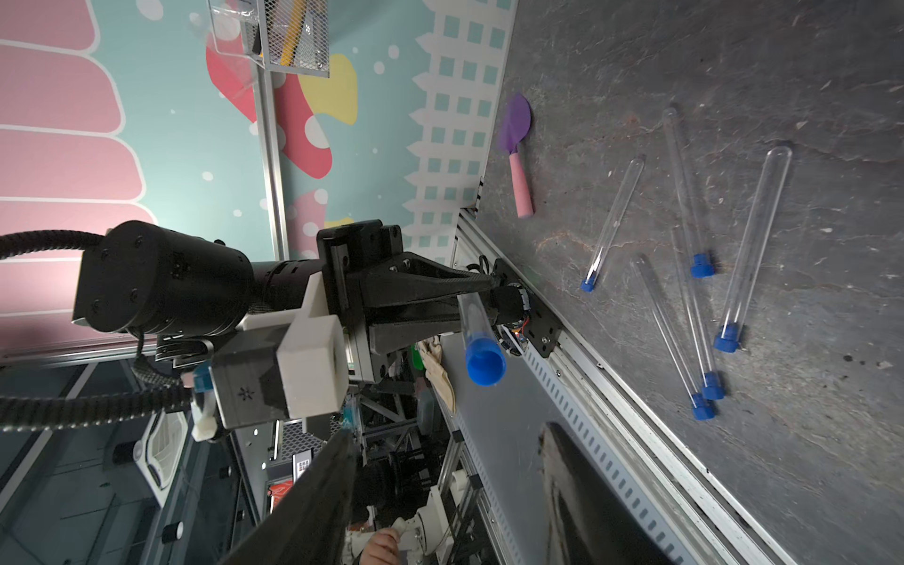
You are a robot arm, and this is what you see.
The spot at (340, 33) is 28 cm above the table.
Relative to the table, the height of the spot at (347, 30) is 27 cm.
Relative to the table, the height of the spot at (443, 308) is 27 cm.
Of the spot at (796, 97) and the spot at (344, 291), the spot at (796, 97) is lower.
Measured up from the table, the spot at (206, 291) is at 41 cm.
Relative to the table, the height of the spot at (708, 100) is 0 cm.
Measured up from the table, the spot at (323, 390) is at 34 cm.
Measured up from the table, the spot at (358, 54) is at 25 cm.
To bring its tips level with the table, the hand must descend 31 cm.
